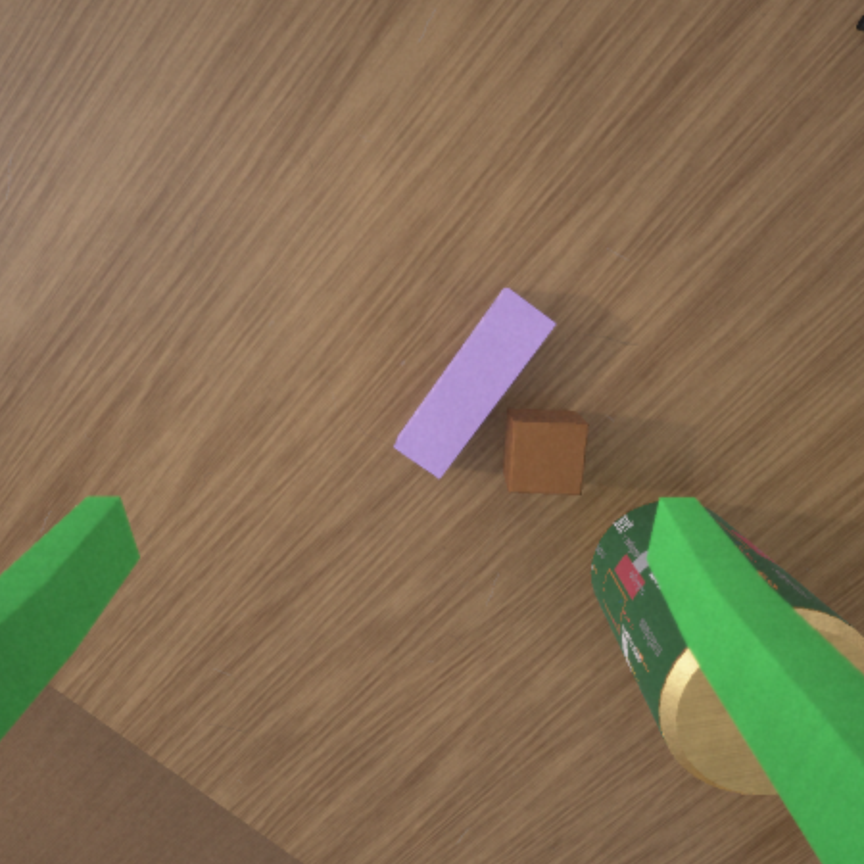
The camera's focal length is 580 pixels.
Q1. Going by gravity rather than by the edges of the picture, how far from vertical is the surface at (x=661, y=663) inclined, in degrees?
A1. ~0°

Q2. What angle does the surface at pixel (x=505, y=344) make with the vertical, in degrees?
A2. ~90°

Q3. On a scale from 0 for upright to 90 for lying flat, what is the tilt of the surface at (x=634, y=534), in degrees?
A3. ~0°

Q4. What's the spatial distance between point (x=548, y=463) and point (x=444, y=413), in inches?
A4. ~2.0 inches

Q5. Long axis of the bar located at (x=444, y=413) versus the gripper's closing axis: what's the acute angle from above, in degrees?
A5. ~54°

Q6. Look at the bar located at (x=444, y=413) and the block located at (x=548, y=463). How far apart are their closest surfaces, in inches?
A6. ~0.4 inches

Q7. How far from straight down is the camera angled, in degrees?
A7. ~13°

